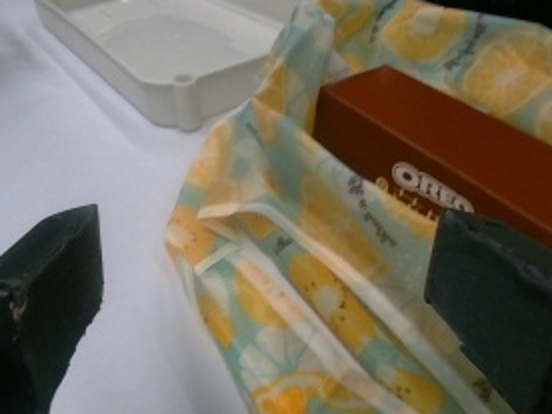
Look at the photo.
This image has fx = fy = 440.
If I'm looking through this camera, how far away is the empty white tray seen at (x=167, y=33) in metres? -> 0.446
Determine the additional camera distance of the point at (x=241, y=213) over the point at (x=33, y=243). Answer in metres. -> 0.132
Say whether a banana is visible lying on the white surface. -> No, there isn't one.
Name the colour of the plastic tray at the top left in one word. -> White
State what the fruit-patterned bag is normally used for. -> Carrying or storing things
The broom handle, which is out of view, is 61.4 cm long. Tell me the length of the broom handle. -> 61.4 cm
